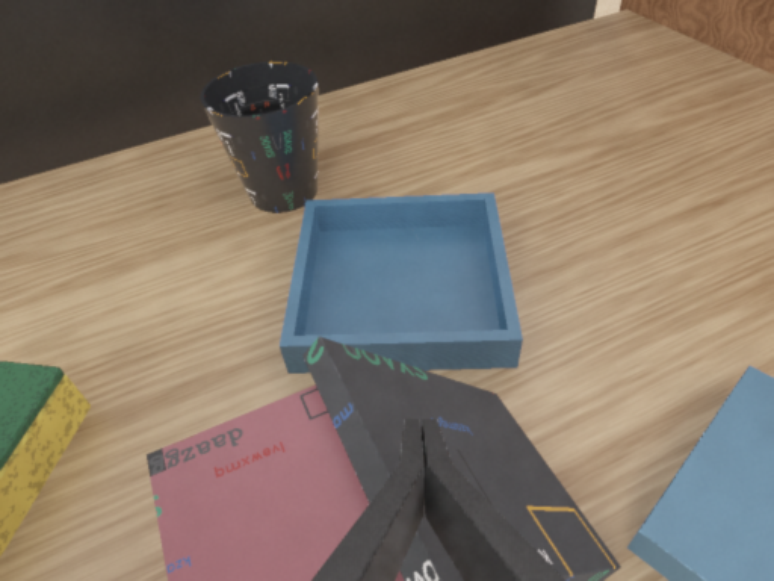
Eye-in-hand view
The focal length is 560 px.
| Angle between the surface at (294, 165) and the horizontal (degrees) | 81 deg |
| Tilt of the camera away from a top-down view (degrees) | 44 deg |
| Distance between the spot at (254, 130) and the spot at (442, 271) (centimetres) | 15.8 cm |
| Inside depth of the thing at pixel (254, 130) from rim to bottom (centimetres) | 8.8 cm |
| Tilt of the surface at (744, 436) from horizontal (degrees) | 0 deg |
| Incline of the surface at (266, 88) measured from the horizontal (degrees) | 82 deg |
